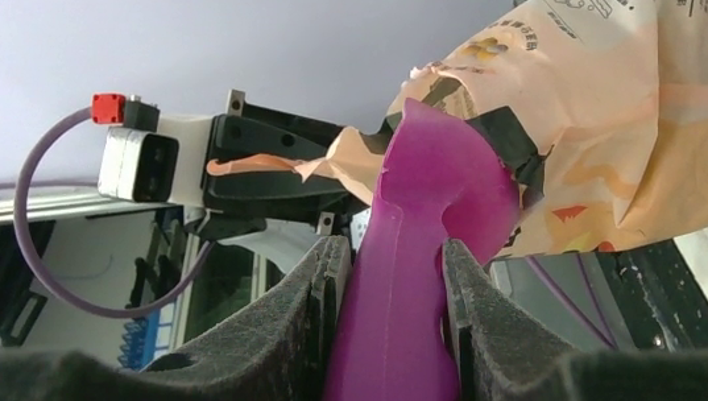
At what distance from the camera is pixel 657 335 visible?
17.70 inches

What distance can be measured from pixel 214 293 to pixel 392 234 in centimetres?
257.3

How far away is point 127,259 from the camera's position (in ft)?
9.841

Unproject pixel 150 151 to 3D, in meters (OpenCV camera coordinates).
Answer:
(-0.118, -0.030, 0.351)

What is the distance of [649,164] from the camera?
25.6cm

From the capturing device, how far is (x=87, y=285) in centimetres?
299.4

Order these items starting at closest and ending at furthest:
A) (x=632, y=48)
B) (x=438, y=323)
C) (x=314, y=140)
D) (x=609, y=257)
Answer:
(x=438, y=323), (x=632, y=48), (x=314, y=140), (x=609, y=257)

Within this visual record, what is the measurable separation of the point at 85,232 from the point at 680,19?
333.9 centimetres

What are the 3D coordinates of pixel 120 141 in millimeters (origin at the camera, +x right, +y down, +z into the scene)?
(-134, -34, 345)

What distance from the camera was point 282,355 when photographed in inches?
3.01

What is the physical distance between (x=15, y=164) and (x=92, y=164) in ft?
0.373

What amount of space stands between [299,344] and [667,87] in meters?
0.222

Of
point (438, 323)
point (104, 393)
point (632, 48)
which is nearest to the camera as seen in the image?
point (104, 393)

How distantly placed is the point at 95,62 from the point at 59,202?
0.841 feet

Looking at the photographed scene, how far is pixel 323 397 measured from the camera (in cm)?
9.6

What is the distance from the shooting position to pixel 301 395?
84 mm

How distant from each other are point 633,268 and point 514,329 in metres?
0.453

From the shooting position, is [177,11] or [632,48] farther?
[177,11]

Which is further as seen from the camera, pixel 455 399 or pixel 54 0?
pixel 54 0

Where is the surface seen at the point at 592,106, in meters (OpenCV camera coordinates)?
(0.095, -0.037, 0.217)

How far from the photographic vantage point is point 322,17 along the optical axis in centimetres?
73.3

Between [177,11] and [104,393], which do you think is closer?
[104,393]

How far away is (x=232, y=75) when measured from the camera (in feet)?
2.606
